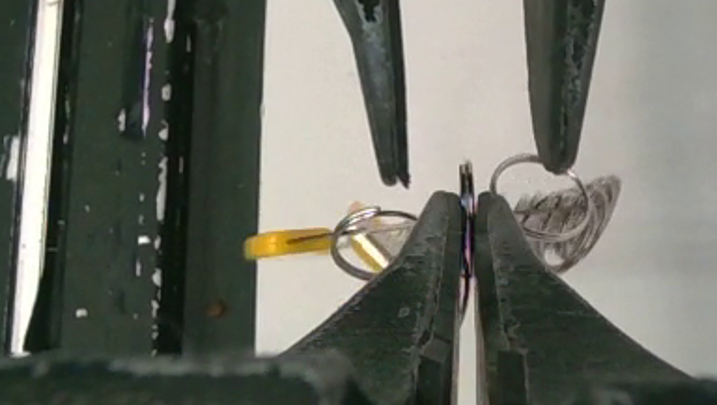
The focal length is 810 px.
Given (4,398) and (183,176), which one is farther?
(183,176)

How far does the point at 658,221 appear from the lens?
0.358 m

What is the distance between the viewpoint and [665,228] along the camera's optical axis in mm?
358

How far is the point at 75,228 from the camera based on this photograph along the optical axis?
365 mm

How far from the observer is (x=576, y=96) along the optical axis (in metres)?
0.131

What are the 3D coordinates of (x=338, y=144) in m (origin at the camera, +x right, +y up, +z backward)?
(-0.008, 0.027, -0.366)

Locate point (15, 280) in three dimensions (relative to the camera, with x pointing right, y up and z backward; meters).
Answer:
(-0.140, -0.031, -0.363)

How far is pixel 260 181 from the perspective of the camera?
0.369m

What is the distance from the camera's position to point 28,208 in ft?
1.195

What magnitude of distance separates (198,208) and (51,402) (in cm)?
33.9

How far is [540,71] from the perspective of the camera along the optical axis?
0.442 ft

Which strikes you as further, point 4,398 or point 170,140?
point 170,140

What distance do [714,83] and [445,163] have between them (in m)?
0.136

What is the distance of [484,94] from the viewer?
1.199ft

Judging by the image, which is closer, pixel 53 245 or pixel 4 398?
pixel 4 398

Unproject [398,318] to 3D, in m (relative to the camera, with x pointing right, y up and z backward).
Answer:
(0.005, -0.012, -0.090)

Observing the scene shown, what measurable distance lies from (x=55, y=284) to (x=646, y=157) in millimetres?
267

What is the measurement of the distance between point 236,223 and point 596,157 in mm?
165

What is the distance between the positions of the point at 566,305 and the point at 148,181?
297mm

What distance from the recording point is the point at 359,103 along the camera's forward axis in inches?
14.45

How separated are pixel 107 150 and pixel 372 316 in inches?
11.78
